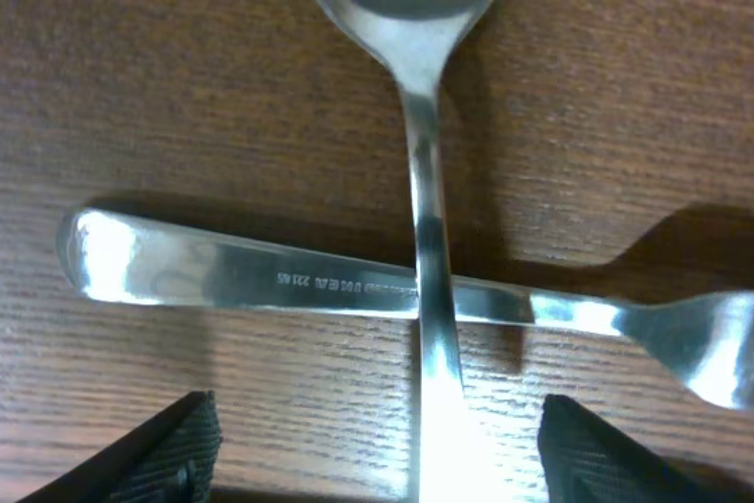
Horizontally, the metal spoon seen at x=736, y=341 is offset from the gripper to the right.
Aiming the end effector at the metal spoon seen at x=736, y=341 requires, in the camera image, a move up.
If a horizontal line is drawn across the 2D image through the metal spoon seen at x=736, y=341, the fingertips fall below it.
